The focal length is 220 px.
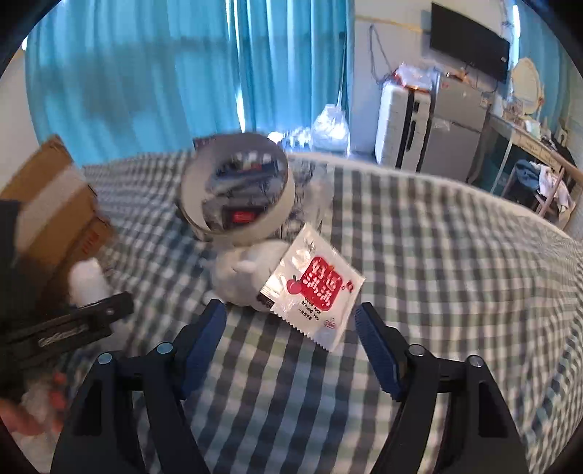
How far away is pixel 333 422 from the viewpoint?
10.9 centimetres

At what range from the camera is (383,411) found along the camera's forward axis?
110mm

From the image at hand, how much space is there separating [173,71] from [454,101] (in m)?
1.614

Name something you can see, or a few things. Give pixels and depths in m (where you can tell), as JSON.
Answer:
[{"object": "cardboard box", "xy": [54, 204]}, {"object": "mirror", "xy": [237, 193]}, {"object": "red label", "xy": [313, 287], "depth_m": 0.141}, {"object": "white suitcase", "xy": [400, 127], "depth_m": 1.141}, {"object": "checked cloth", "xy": [437, 255], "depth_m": 0.184}]

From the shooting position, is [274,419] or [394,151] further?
[394,151]

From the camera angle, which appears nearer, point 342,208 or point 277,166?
point 277,166

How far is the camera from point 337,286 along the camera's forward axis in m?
0.149

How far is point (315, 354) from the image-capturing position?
0.142m

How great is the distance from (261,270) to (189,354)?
0.074 m

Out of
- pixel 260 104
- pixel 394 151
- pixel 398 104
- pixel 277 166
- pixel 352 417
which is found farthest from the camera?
pixel 260 104

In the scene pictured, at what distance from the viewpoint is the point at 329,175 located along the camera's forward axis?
234 mm

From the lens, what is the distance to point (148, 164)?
0.963 feet

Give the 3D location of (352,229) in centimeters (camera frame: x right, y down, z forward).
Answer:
(5.7, -1.5, 20.3)

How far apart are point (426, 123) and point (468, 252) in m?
1.330

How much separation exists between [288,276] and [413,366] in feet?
0.293

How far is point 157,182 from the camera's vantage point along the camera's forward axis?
0.265m

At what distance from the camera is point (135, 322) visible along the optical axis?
156 millimetres

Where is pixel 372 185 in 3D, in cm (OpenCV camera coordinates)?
(8.8, -6.5, 22.3)
